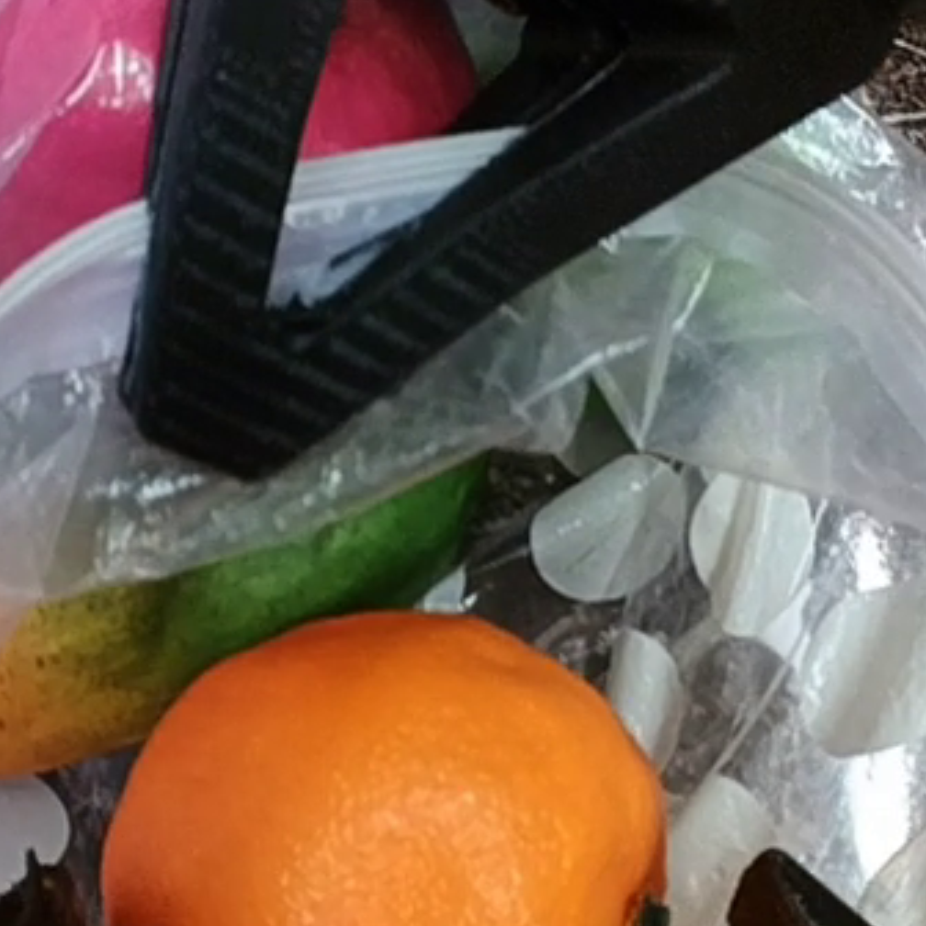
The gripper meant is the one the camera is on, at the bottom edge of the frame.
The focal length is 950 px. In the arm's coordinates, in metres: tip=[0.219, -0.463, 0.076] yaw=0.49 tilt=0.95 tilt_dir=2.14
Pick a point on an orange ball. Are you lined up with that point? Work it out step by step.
Orange ball: pixel (387, 850)
Spot straight below the gripper: (412, 915)
Error right in the picture ≈ 0.000 m
Error up in the picture ≈ 0.006 m
Picture right, in the arm's axes = (cos(yaw), sin(yaw)) = (cos(0.49), sin(0.49)) = (0.882, 0.471)
Picture up, in the arm's axes = (-sin(yaw), cos(yaw)) = (-0.471, 0.882)
Move = error right × picture right + error up × picture up = 0.000 × (0.882, 0.471) + 0.006 × (-0.471, 0.882) = (-0.003, 0.005) m
Target = tip + move = (0.219, -0.463) + (-0.003, 0.005) = (0.216, -0.458) m
Length of the move = √((-0.003)² + 0.005²) = 0.006 m
Lined up (within 0.02 m)? 0.006 < 0.02, so yes
